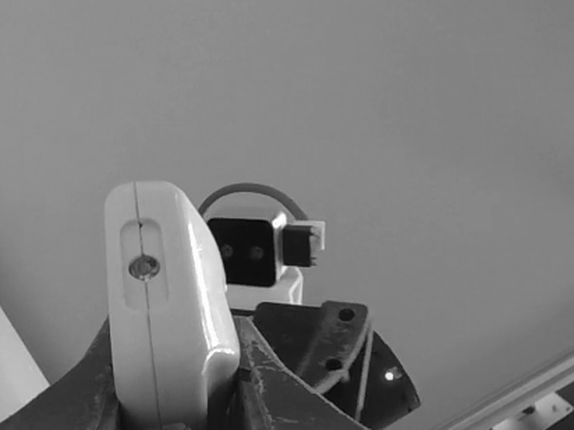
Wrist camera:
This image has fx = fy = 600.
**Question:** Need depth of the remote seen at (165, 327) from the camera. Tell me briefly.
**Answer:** Its depth is about 9.5 centimetres.

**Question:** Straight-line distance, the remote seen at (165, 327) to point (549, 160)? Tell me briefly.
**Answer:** approx 89.3 centimetres

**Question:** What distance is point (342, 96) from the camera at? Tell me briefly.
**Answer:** The camera is 86.5 centimetres from point (342, 96).

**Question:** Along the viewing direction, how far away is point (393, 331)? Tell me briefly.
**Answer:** 86.8 centimetres, roughly.

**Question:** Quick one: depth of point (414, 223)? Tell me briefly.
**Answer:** The camera is 87.6 centimetres from point (414, 223).

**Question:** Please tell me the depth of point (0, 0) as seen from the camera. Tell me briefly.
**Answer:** The camera is 80.6 centimetres from point (0, 0).

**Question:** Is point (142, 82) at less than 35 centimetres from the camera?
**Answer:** no

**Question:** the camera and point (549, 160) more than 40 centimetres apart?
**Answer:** yes

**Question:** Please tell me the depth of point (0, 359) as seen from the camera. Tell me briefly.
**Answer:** 66.4 centimetres or so.

